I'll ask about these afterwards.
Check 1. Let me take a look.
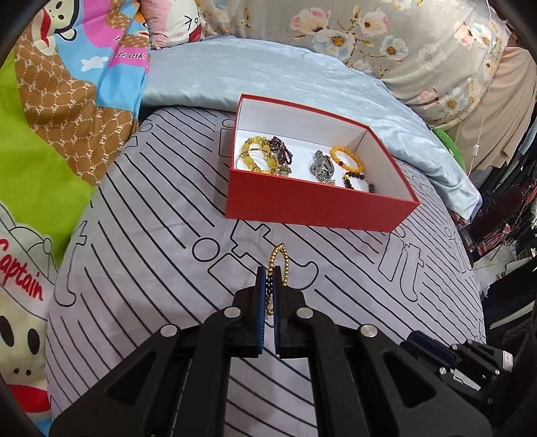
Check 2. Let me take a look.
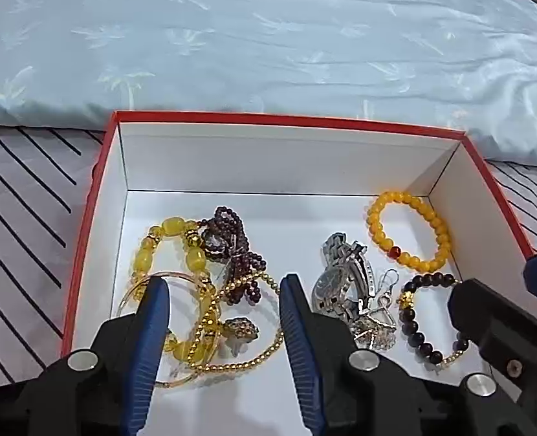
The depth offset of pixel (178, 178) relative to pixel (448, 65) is -12.7 cm.
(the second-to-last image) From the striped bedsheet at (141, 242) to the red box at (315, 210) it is 17.5 cm.
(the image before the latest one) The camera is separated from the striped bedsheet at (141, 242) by 16.7 cm.
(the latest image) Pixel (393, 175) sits 26.8 cm from the camera.
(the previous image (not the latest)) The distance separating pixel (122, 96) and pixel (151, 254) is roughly 30.1 cm.
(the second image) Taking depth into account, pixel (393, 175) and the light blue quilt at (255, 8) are 23.4 cm apart.
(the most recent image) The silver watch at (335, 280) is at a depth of 22.7 cm.
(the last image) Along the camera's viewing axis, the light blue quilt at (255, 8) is 37.0 cm out.
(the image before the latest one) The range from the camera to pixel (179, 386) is 4.9 cm.
